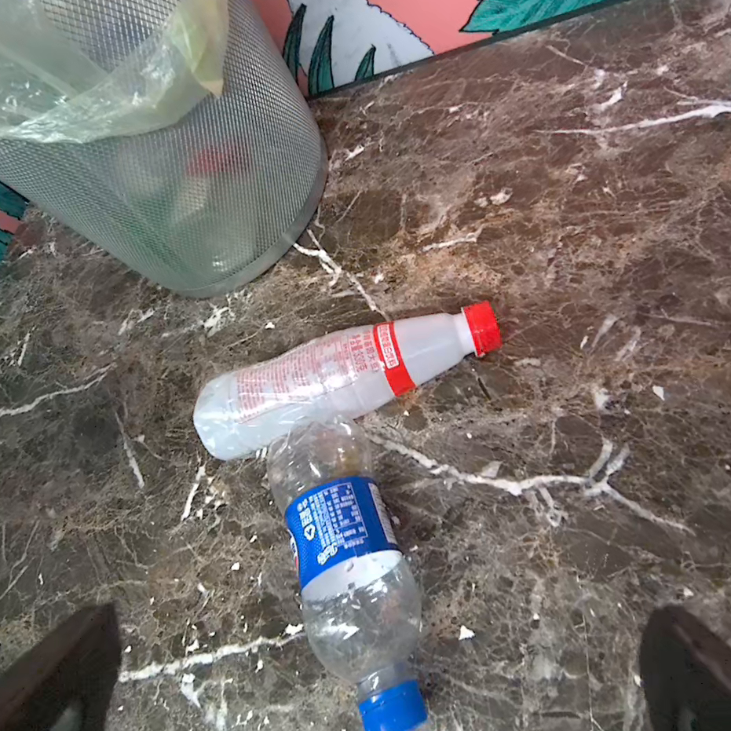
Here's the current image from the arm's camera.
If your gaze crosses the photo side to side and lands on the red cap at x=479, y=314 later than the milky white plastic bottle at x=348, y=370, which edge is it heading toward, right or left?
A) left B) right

B

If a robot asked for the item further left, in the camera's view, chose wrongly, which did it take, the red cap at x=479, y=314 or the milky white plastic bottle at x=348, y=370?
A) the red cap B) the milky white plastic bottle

A

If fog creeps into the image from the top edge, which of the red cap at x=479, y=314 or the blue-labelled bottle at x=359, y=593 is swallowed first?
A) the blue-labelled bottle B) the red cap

B

